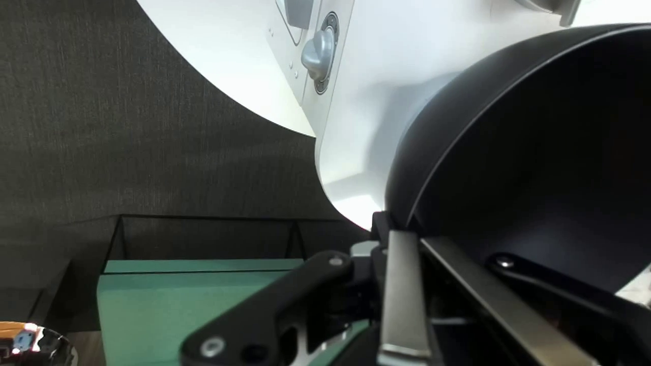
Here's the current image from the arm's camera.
- what depth is the bowl seen at (549, 152) at
Give it in centimeters. Round it. Write numbers in words.
- Twenty-one centimetres.
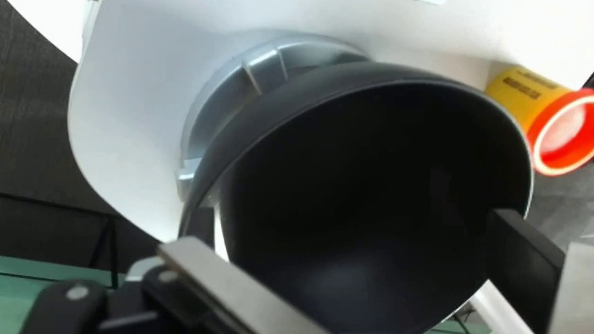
- what depth is the yellow container seen at (550, 119) at
Give it in centimeters. Round it. Write numbers in words.
- Thirty centimetres.
